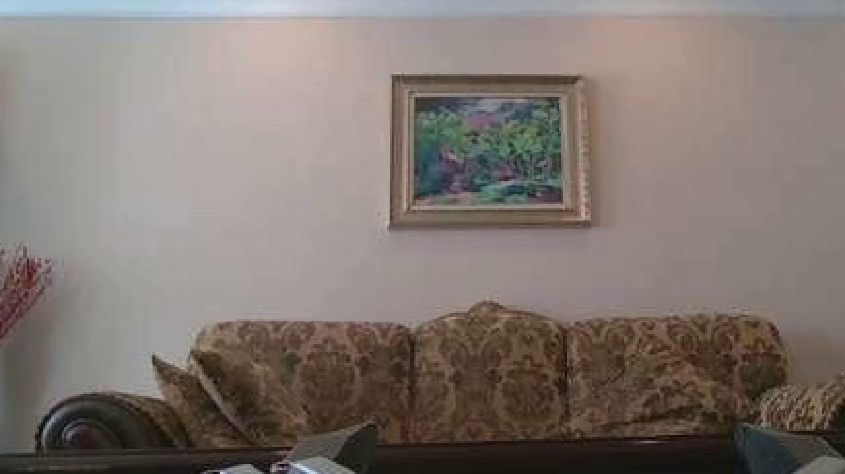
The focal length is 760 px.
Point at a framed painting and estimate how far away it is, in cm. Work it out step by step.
Location: (488, 150)
Edges: (393, 151), (587, 151)
Size in the image = 587 − 393 = 194 px
Physical size ≈ 73.7 cm
Depth = focal length × physical size ÷ size in the image = 760 × 73.7 ÷ 194 = 288.7 cm
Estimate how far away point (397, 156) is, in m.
2.868
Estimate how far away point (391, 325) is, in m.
2.499
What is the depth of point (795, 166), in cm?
295.1
